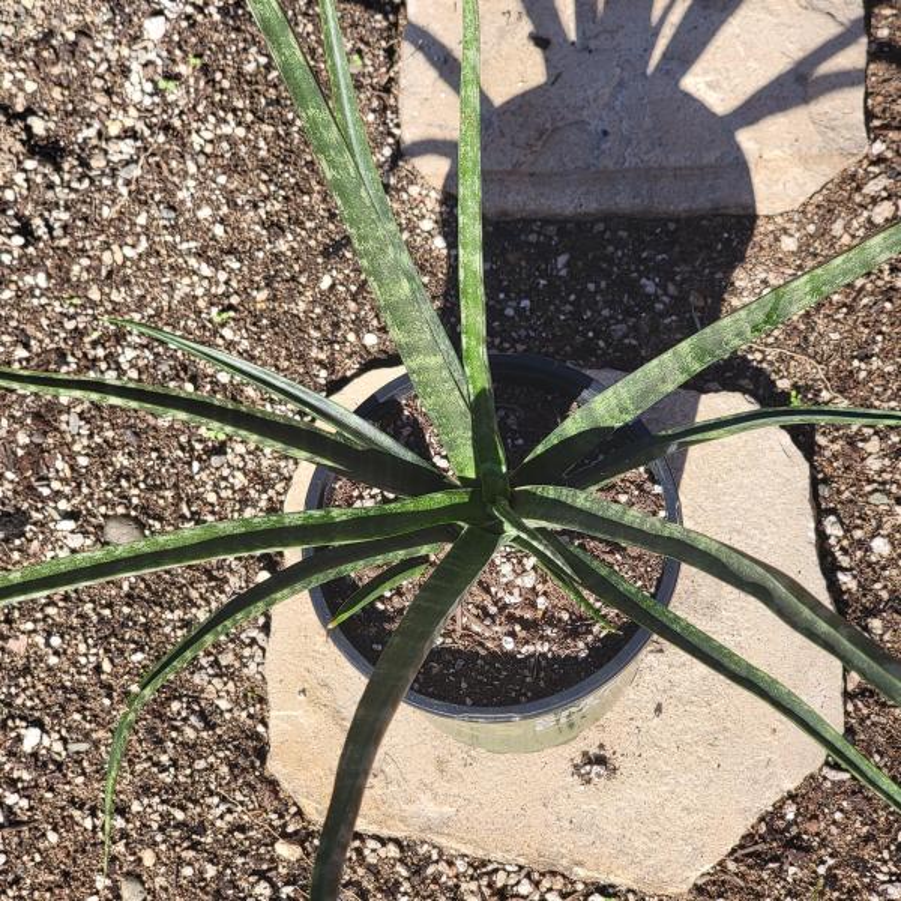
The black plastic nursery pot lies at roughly 1.16 m from the camera.
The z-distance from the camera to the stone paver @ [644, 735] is 1.31 m.
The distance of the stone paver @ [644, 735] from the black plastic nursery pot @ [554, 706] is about 0.18 m.
